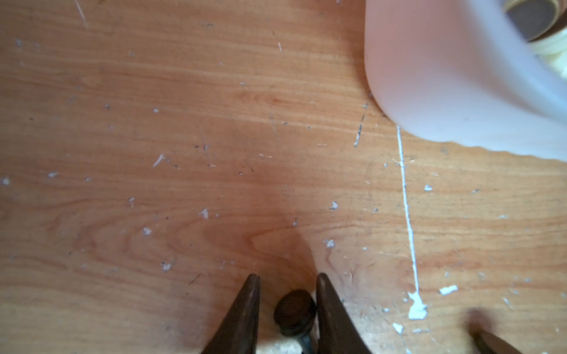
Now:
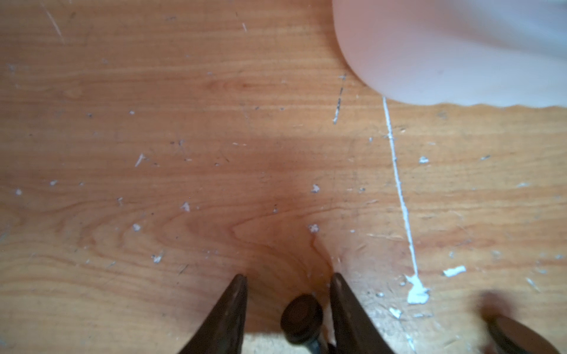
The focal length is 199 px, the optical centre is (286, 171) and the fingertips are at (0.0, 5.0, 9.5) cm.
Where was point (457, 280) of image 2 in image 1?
[450, 297]
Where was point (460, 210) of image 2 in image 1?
[455, 235]
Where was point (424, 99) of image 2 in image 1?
[437, 136]
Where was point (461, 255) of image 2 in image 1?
[454, 275]
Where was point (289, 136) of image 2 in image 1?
[313, 153]
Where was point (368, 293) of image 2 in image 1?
[375, 308]
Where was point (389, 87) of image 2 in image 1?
[410, 122]
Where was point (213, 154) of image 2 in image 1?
[238, 162]
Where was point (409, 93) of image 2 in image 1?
[429, 129]
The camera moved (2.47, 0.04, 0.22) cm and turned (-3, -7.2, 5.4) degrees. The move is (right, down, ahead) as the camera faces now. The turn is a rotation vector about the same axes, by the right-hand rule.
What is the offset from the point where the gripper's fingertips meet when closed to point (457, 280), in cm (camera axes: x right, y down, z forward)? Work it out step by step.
Same point in image 1: (450, 297)
Lens distortion: small
Without the rotation = (450, 297) rotated by (3, 7.2, -5.4) degrees = (503, 279)
Shift in x = 503 - 457 = 46 px
Pixels from centre = 503 - 286 = 217 px
Depth = (focal length · move right - pixels from centre · move ahead) / shift = (199 · 2.47 - 217 · 0.22) / 46 = (491.53 - 47.74) / 46 = 443.79 / 46 = 9.6 cm
Right of the camera ≈ 8.3 cm
Down from the camera ≈ 5.0 cm
Offset = (right, down, depth) - fingertips = (8.3, 5.0, 9.6) - (0.0, 5.0, 9.5) = (8.3, 0.0, 0.1) cm
Between the fingers? no
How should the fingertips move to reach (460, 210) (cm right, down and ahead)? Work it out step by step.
Same point in image 1: (455, 235)
Lens distortion: small
Without the rotation = (455, 235) rotated by (3, 7.2, -5.4) degrees = (506, 212)
Shift in x = 506 - 460 = 46 px
Pixels from centre = 506 - 286 = 220 px
Depth = (focal length · move right - pixels from centre · move ahead) / shift = (199 · 2.47 - 220 · 0.22) / 46 = (491.53 - 48.4) / 46 = 443.13 / 46 = 9.6 cm
Right of the camera = (x - centre x) · depth / focal length = (460 - 286) · 9.6 / 199 = 8.4 cm
Down from the camera = (y - centre y) · depth / focal length = (210 - 171) · 9.6 / 199 = 1.9 cm
Offset = (right, down, depth) - fingertips = (8.4, 1.9, 9.6) - (0.0, 5.0, 9.5) = (8.4, -3.1, 0.1) cm
Between the fingers? no
